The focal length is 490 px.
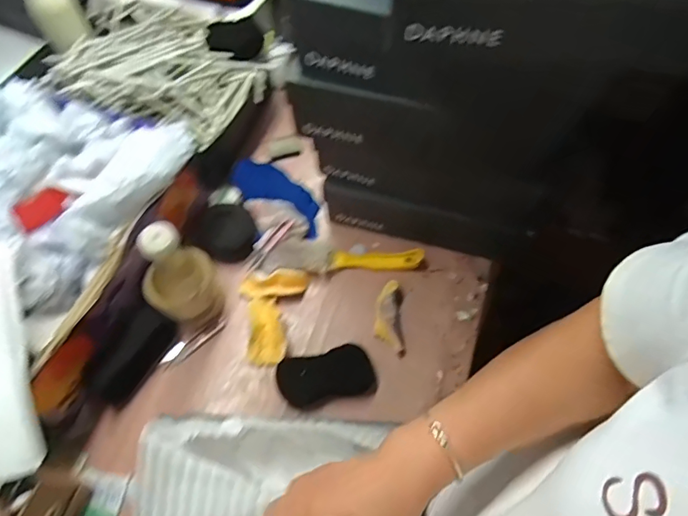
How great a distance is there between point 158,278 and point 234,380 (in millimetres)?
171

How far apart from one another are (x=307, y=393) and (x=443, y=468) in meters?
0.321

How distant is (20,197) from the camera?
62.5 centimetres

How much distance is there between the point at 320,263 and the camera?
71.3 cm

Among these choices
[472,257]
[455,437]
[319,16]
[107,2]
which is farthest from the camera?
[107,2]

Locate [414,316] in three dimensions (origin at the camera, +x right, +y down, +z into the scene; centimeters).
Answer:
(10.1, 8.3, 69.3)

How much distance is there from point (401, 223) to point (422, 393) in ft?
0.813

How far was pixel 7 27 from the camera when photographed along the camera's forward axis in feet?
3.190

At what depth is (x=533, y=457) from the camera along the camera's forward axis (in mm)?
390

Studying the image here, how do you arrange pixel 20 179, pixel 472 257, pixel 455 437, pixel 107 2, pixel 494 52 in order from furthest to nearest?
pixel 107 2, pixel 472 257, pixel 20 179, pixel 494 52, pixel 455 437

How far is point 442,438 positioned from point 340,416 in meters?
0.306

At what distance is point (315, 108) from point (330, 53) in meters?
0.075

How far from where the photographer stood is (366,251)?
75.2cm

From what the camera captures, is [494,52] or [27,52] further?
[27,52]

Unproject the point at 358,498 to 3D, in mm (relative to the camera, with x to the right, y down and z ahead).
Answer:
(10, 166, 336)

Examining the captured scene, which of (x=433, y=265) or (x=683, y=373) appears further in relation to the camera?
(x=433, y=265)

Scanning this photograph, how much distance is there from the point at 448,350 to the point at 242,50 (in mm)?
597

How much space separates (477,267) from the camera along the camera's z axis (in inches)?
28.81

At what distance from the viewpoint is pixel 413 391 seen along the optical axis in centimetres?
65.1

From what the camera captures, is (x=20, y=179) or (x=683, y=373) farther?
(x=20, y=179)

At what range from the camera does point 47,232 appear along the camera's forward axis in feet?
2.043

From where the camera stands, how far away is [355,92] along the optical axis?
52.2 centimetres

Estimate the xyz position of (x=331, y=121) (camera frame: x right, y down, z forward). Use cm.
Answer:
(-1.5, -16.3, 57.9)
